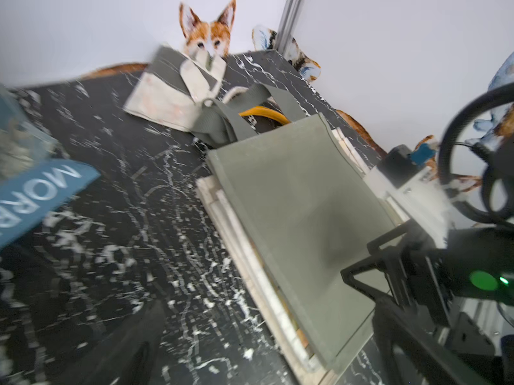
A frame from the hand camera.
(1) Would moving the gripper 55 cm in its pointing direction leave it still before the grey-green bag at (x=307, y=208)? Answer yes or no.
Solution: no
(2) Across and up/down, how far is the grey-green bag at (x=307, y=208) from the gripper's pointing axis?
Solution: right 60 mm / down 95 mm
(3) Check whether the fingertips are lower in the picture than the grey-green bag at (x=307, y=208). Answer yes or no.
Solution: yes
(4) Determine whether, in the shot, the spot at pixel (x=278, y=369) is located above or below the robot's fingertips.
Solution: below
